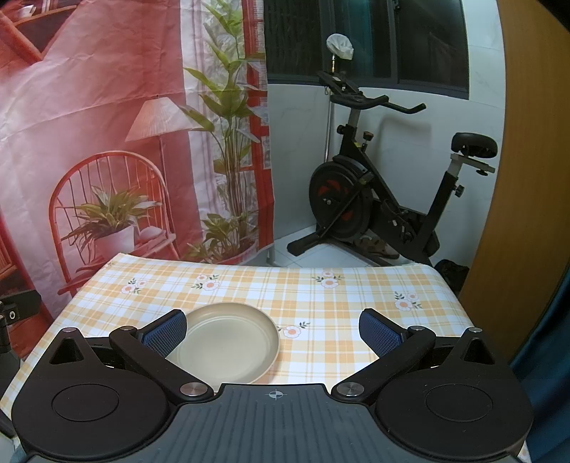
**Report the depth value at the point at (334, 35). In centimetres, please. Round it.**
Roughly 129 centimetres.

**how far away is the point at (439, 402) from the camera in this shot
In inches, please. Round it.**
Roughly 2 inches.

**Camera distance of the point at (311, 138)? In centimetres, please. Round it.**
Roughly 158 centimetres.

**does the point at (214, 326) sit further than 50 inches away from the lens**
No.

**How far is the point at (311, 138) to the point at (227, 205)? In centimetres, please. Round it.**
Roughly 87 centimetres.

